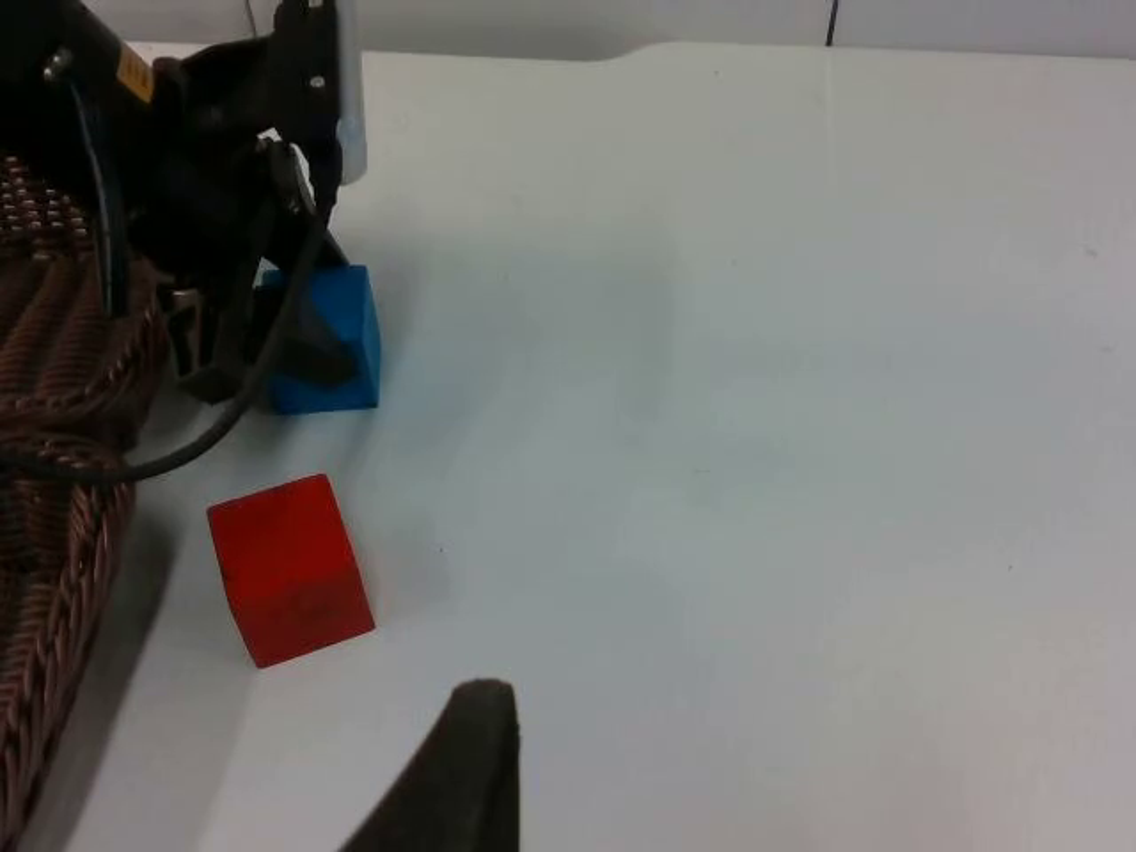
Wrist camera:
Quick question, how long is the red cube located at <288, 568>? Estimated 0.067m.
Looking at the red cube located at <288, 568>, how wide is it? Just about 0.047m.
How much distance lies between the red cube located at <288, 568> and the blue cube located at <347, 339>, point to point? They're about 0.124m apart.
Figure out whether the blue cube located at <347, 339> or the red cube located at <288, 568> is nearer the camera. I'd say the red cube.
